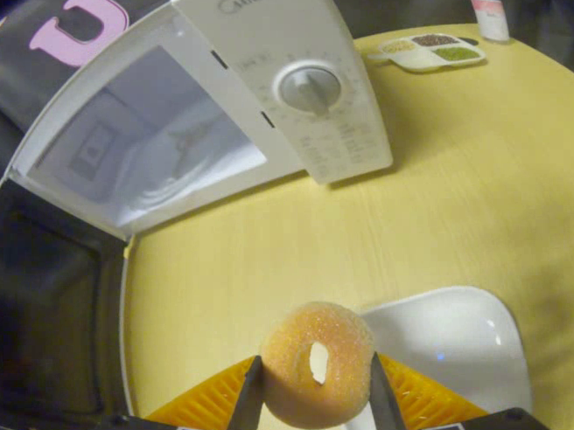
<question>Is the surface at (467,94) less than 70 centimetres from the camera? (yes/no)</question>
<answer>Yes.</answer>
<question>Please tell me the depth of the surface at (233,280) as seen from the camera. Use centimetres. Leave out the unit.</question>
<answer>28.6</answer>
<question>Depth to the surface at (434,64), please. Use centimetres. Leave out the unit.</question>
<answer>31.9</answer>
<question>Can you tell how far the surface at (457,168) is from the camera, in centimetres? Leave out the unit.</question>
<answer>23.7</answer>
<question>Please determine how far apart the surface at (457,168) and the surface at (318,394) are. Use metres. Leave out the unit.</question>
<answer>0.254</answer>
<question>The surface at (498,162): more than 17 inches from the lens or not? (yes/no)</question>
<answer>No.</answer>
